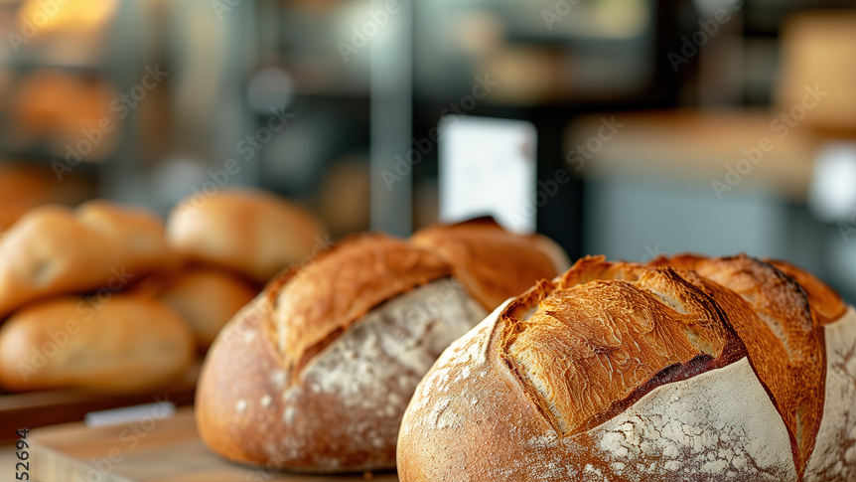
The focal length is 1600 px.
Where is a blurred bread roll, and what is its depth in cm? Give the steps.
Pixel: (244, 231)
Endpoints: (169, 225), (320, 237)
Size in pixels = sqrt((320 - 169)**2 + (237 - 225)**2) = 151 px
Real size ~ 10.4 cm
Depth = focal length * real size / size in pixels = 1600 * 10.4 / 151 = 110.2 cm
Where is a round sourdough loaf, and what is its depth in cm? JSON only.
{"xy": [651, 410], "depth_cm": 73.5}
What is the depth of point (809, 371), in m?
0.784
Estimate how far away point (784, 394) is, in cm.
76.6
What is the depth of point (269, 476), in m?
0.858
